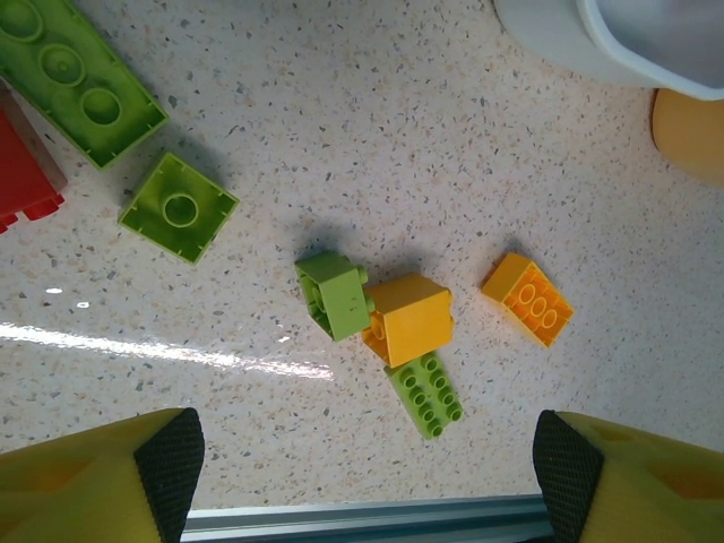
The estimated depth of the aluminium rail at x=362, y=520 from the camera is 30 cm.
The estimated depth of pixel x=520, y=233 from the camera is 28 cm.
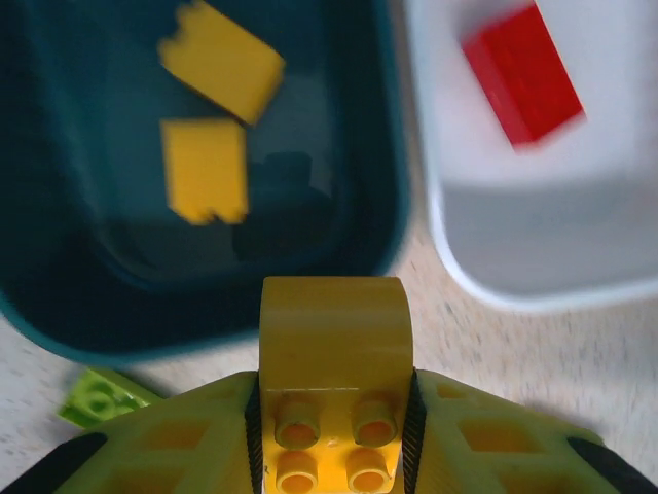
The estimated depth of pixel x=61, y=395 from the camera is 22 cm.
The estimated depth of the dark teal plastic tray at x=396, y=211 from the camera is 16 cm.
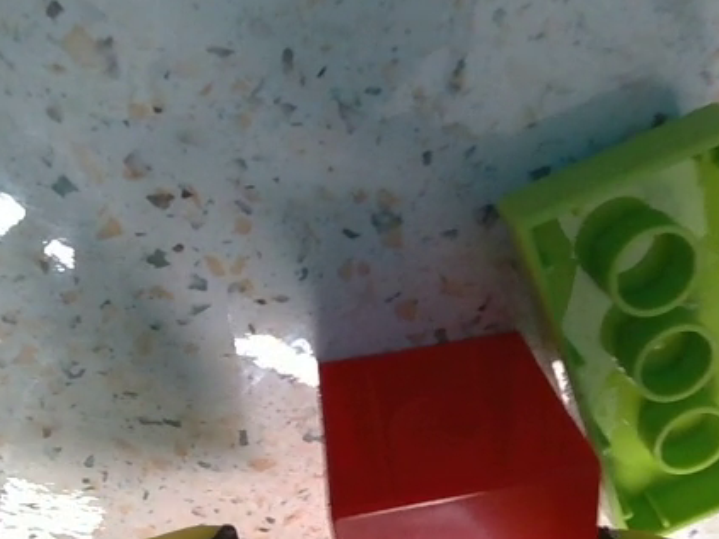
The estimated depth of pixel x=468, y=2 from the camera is 8 cm.
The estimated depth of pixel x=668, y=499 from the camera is 10 cm.
